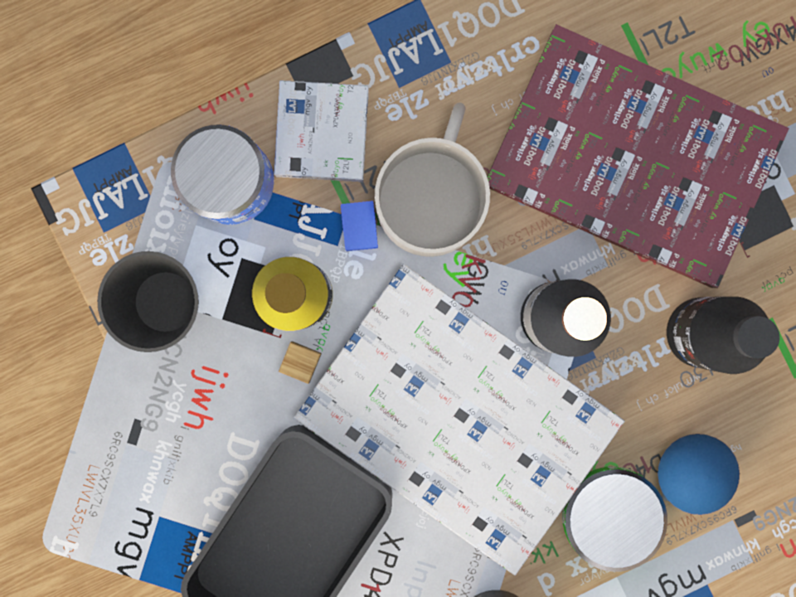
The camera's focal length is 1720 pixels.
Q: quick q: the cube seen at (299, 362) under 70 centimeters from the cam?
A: Nope
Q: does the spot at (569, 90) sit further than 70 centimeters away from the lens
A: Yep
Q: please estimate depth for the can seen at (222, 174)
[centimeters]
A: 135
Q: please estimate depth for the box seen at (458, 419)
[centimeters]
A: 140
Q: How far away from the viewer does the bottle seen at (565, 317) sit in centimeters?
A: 122
